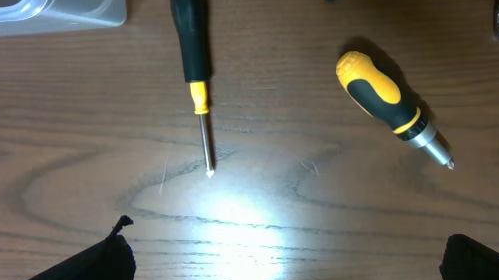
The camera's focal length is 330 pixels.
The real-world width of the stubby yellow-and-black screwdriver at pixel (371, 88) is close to 22 mm.
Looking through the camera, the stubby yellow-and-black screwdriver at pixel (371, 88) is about 216 mm away.
